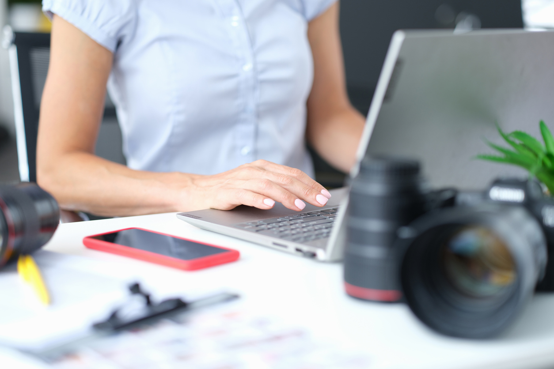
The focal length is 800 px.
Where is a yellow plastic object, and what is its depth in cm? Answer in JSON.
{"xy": [32, 277], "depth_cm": 59.9}
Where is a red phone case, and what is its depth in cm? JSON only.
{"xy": [161, 257], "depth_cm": 65.3}
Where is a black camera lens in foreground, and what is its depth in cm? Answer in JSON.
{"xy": [471, 267], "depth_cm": 53.6}
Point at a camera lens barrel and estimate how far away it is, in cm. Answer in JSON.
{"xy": [379, 225], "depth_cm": 54.0}
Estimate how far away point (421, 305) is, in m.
0.52
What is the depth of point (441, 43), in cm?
57.9
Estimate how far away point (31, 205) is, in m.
0.63
